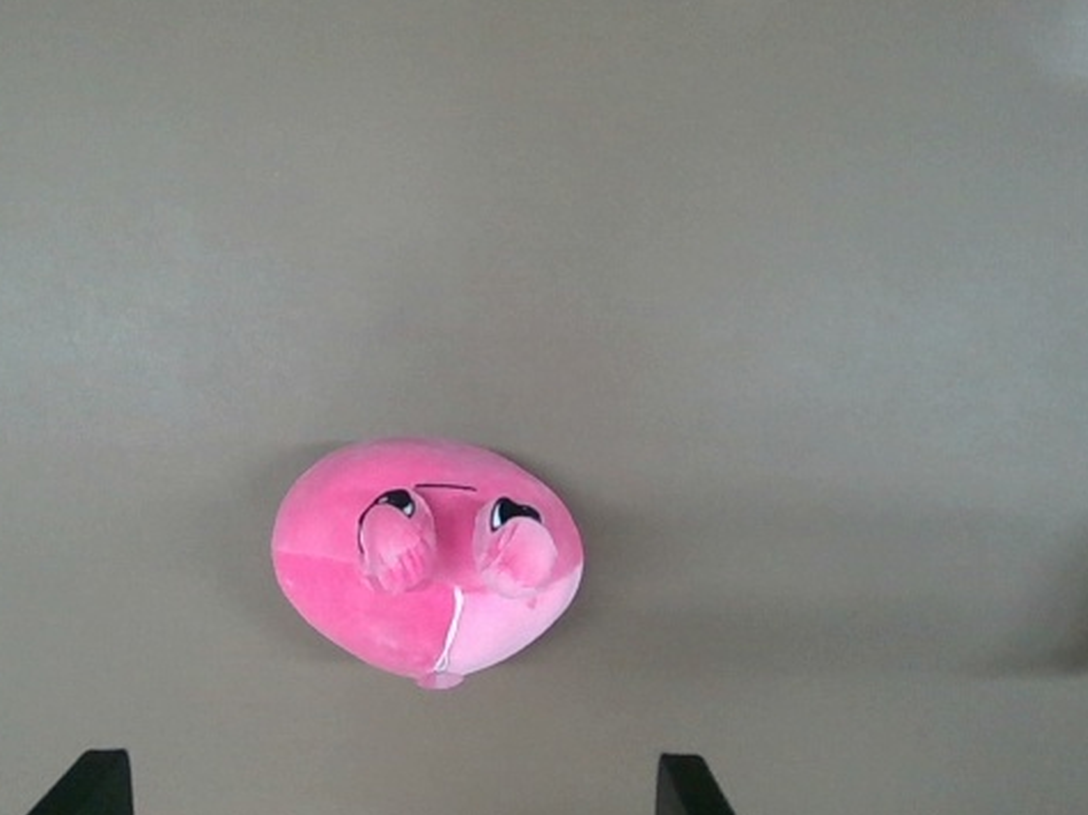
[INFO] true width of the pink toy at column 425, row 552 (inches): 7
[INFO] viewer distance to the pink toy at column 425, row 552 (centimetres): 45
